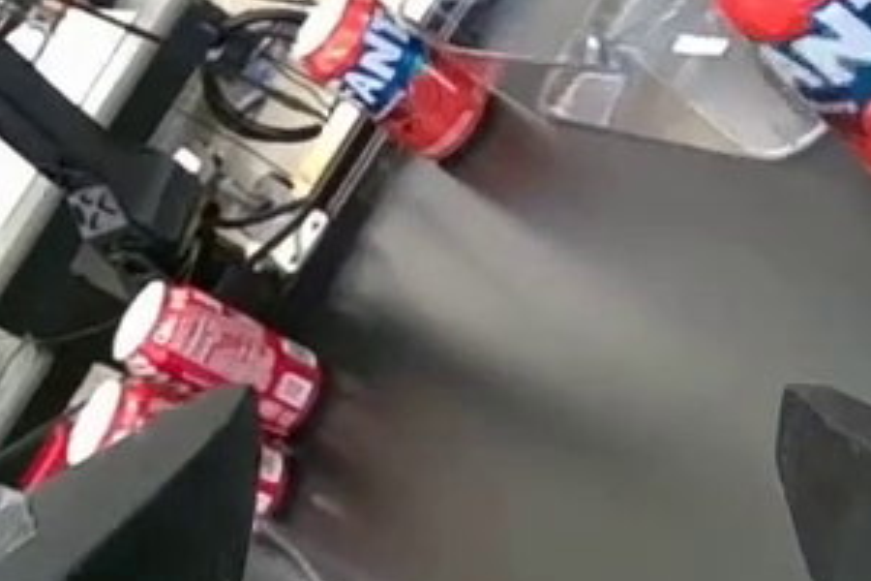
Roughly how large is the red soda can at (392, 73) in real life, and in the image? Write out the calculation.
Real span ~ 12.8 cm
Edges: (312, 13), (472, 134)
Span in the image = sqrt((472 - 312)**2 + (134 - 13)**2) = 201 px
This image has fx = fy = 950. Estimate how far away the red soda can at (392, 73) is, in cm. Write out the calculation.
Distance from the camera = focal length * real span / span in the image = 950 * 12.8 / 201 = 60.5 cm
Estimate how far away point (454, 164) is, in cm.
64.5
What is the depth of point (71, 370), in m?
1.026
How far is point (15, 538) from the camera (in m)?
0.068
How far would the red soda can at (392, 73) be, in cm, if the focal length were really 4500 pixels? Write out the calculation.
Distance from the camera = focal length * real span / span in the image = 4500 * 12.8 / 201 = 286.6 cm
